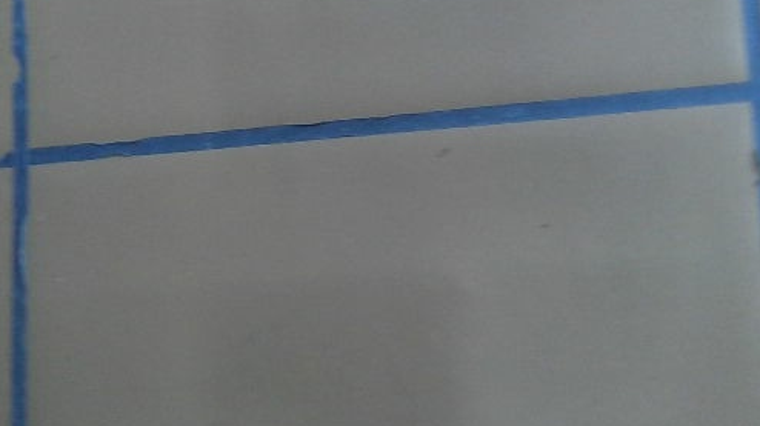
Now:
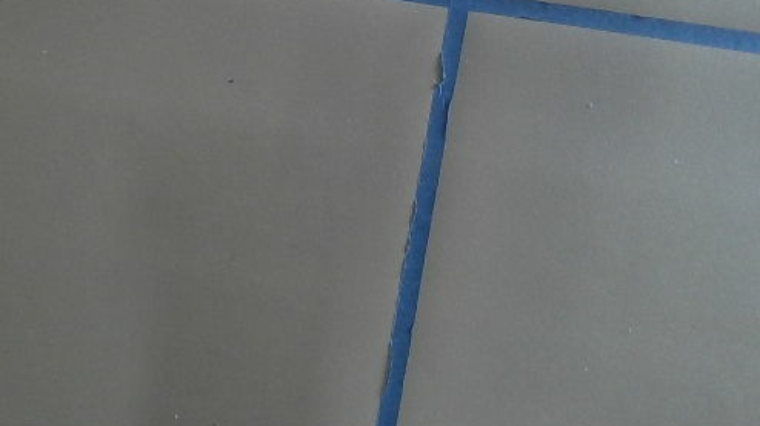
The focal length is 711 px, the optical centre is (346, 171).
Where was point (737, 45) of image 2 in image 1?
out of view
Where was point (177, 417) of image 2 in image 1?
out of view
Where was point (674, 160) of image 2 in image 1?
out of view
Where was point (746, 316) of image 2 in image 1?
out of view
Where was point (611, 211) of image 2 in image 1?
out of view
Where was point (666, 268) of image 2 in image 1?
out of view
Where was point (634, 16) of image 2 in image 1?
out of view
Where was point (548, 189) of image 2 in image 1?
out of view
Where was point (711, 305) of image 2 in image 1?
out of view
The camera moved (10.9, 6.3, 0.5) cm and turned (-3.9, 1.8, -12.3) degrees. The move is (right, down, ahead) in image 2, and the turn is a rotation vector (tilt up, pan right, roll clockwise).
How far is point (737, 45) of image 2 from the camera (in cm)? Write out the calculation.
Match in image 1: out of view, so can't triangulate
Depth ~ 35.5 cm
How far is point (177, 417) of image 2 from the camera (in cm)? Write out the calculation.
Match in image 1: out of view, so can't triangulate
Depth ~ 36.6 cm
